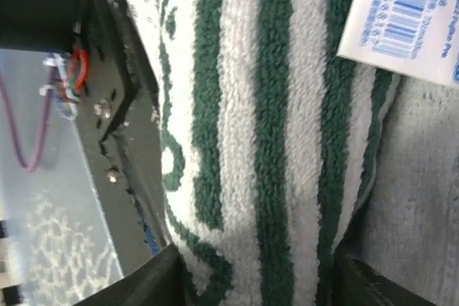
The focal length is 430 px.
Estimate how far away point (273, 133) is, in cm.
10.9
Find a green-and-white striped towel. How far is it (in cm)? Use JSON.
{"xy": [275, 108], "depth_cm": 10.7}
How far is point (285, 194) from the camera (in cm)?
11.3
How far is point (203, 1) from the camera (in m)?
0.105
